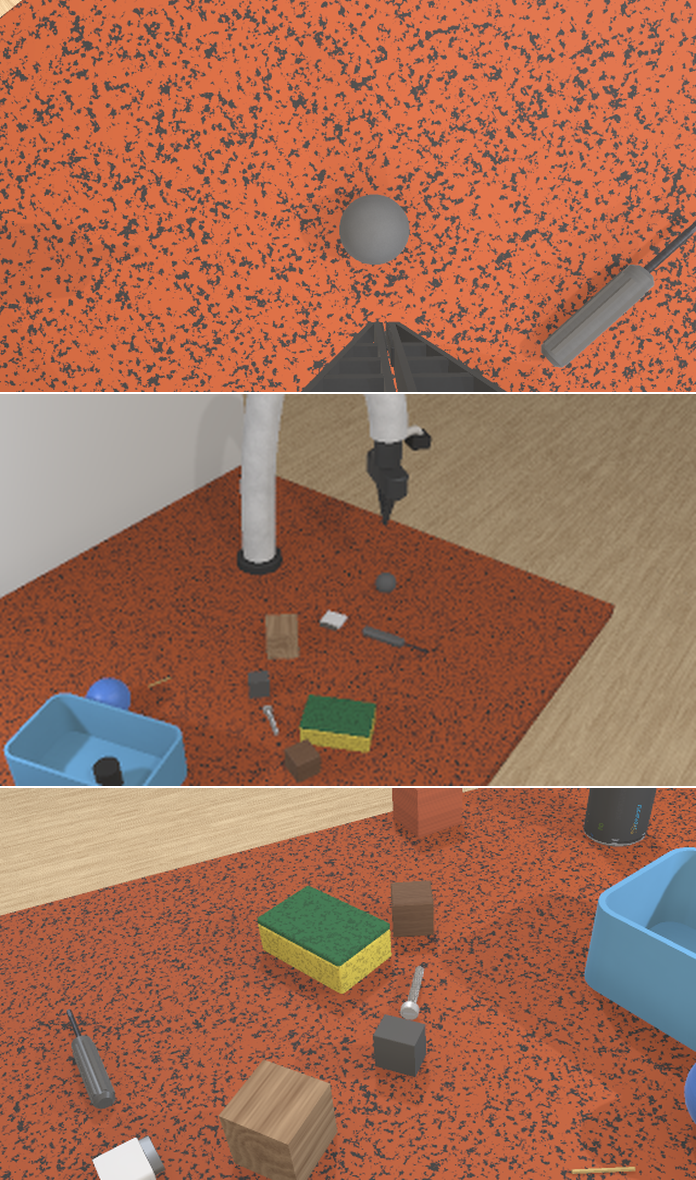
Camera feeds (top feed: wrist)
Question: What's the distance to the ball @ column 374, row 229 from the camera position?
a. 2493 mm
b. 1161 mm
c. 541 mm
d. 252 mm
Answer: d. 252 mm

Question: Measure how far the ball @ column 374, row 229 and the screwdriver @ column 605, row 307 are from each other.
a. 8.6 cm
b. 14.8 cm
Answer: b. 14.8 cm

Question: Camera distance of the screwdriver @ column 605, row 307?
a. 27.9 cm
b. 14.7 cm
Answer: a. 27.9 cm

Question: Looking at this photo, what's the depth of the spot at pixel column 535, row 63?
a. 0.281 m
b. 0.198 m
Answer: a. 0.281 m

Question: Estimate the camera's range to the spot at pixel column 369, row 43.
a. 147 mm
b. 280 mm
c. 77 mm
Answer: b. 280 mm

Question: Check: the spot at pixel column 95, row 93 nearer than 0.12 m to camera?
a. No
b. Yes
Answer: a. No

